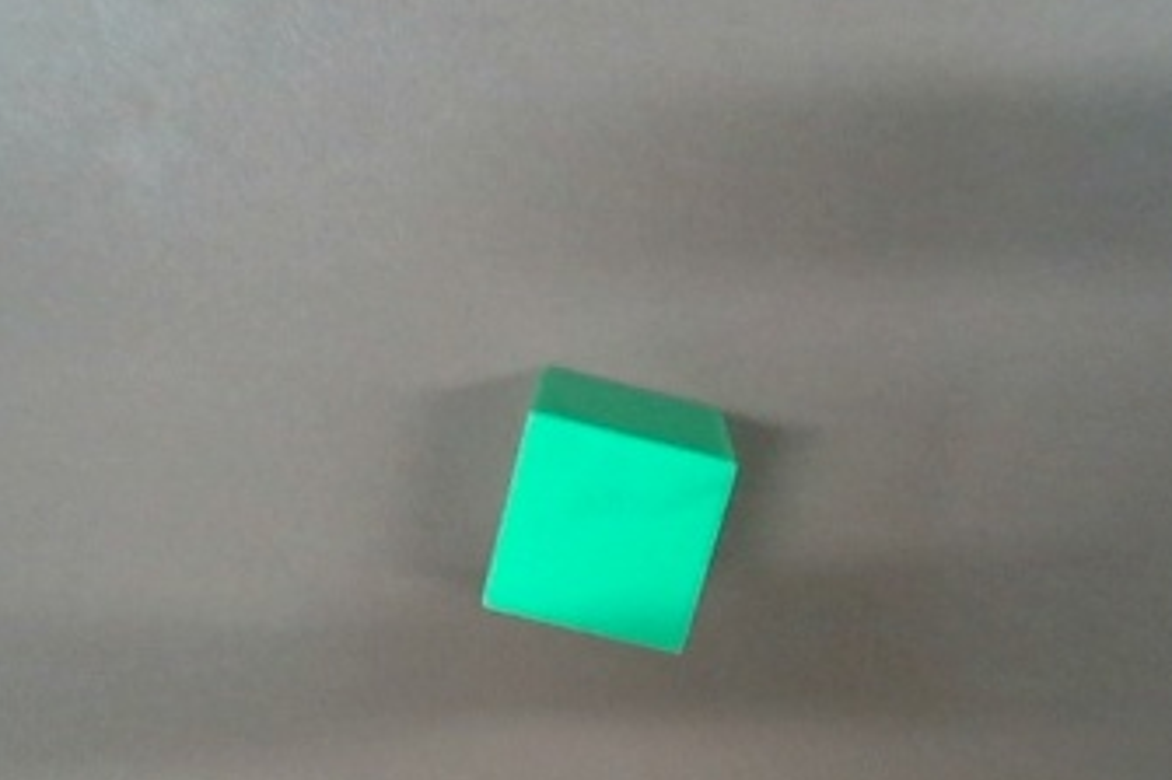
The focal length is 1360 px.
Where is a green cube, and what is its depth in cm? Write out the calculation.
Pixel: (620, 484)
Edge pixels: (583, 632), (643, 395)
Apparent size = sqrt((643 - 583)**2 + (632 - 395)**2) = 244 px
Actual size ~ 4.1 cm
Depth = focal length * actual size / apparent size = 1360 * 4.1 / 244 = 22.9 cm
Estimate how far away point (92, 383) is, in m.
0.248
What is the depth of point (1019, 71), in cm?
22.9
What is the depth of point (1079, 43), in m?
0.227
